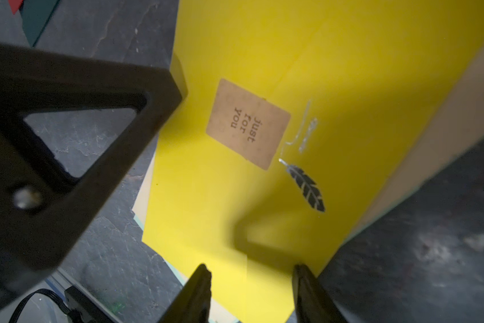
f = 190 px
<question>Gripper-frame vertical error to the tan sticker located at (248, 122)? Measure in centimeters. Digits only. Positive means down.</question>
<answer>-6.4</answer>
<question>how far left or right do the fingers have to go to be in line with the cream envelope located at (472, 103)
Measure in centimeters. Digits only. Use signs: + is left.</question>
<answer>-6.4</answer>
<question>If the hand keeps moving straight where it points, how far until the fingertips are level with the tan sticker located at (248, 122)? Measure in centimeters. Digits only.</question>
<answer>2.3</answer>
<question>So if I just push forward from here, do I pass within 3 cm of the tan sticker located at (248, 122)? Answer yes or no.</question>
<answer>no</answer>
